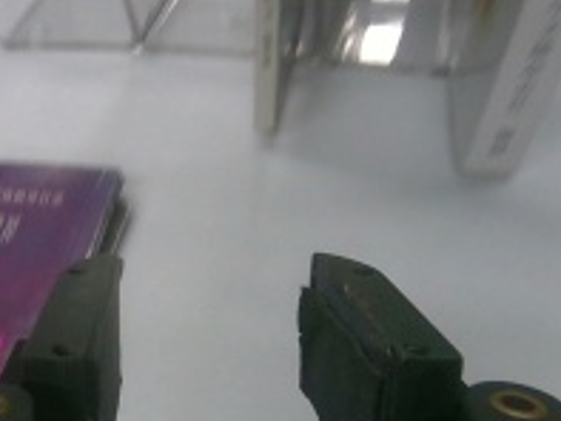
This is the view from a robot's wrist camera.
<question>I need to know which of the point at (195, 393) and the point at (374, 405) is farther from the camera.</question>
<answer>point at (195, 393)</answer>
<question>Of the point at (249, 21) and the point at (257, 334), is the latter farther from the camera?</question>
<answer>No</answer>
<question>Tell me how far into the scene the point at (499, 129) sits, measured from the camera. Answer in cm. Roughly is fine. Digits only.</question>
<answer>20</answer>
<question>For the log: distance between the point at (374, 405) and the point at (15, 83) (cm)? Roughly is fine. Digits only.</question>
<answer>25</answer>
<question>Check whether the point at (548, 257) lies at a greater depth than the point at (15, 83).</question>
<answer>No</answer>
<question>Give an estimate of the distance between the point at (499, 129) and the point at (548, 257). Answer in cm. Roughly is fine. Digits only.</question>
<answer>4</answer>
